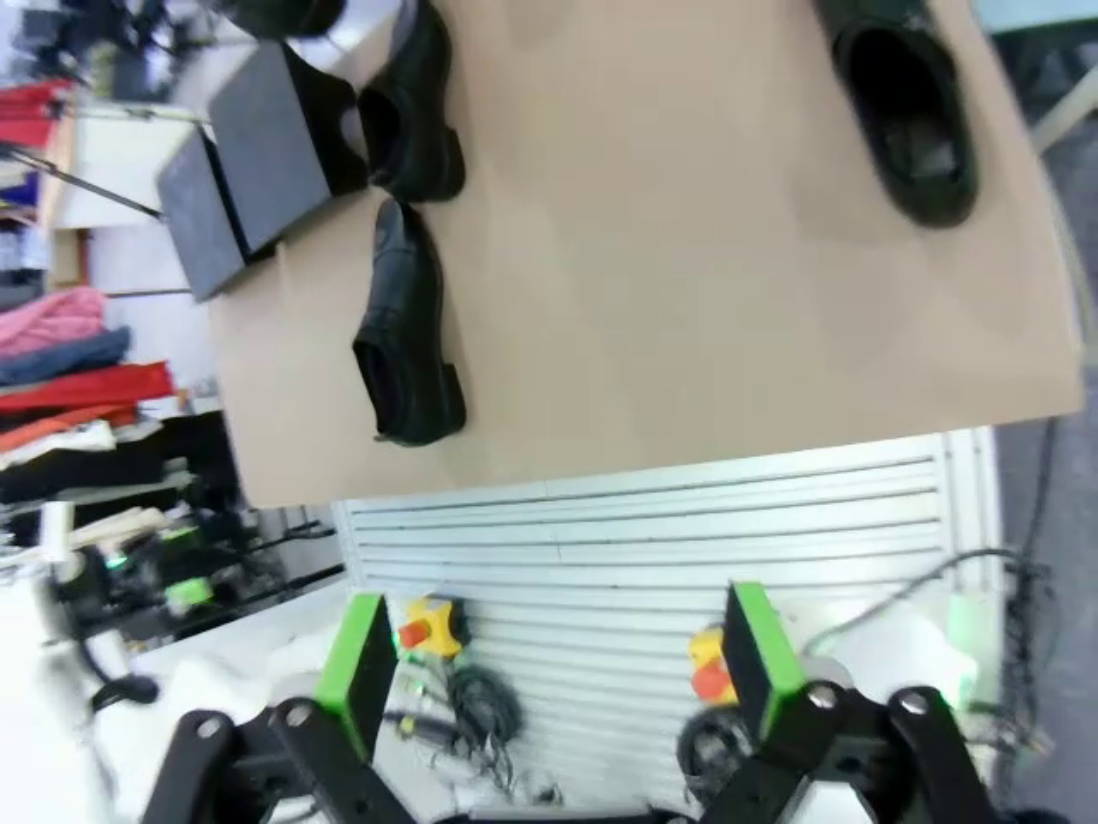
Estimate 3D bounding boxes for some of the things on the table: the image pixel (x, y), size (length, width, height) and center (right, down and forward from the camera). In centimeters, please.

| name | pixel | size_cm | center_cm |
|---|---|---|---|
| black leather shoe | [416, 397] | [26.1, 6.6, 9.4] | [-15.3, -9.7, 64.0] |

